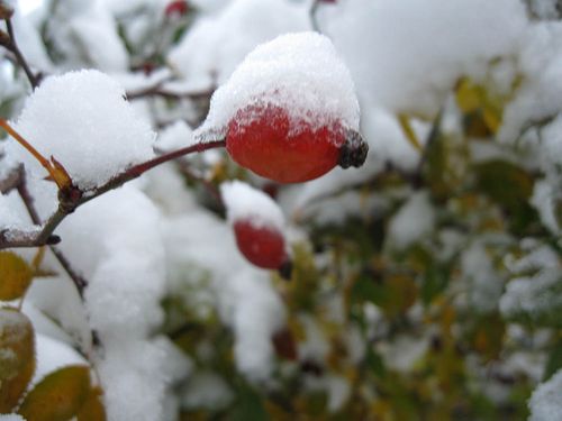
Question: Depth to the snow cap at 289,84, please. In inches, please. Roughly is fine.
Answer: I'd estimate 5 in.

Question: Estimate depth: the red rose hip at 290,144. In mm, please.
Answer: I'd say 119 mm.

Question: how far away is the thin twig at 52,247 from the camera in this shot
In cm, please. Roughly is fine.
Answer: Looks like 15 cm.

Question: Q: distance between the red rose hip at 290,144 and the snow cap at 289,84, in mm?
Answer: Somewhere around 8 mm.

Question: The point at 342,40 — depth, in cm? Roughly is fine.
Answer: The depth is 21 cm.

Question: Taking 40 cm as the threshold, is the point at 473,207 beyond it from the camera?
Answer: nope

